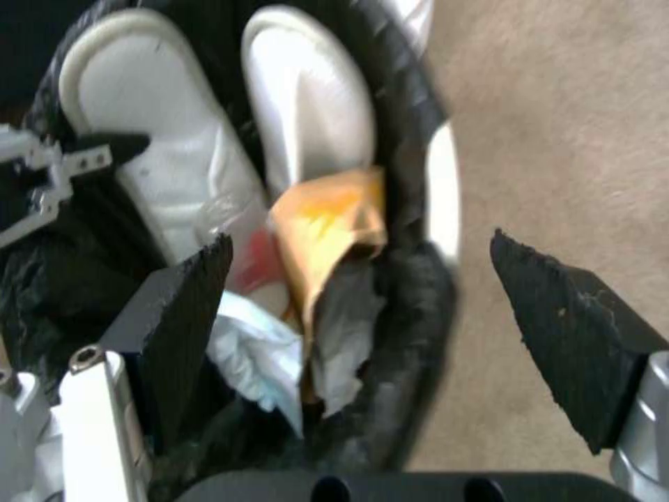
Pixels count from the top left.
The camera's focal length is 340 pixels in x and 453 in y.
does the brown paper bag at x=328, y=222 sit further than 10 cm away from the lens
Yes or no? yes
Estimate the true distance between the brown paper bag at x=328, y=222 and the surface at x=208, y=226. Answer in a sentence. In the real scene, the brown paper bag at x=328, y=222 and the surface at x=208, y=226 are separated by 13.3 cm, point to point.
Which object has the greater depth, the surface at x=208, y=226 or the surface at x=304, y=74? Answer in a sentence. Given the surface at x=208, y=226 and the surface at x=304, y=74, the farther one from the lens is the surface at x=208, y=226.
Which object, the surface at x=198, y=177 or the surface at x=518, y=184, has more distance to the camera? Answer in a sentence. Comparing the surface at x=198, y=177 with the surface at x=518, y=184, the object at greater depth is the surface at x=518, y=184.
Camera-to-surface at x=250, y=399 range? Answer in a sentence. The surface at x=250, y=399 has a depth from the camera of 28.1 cm.
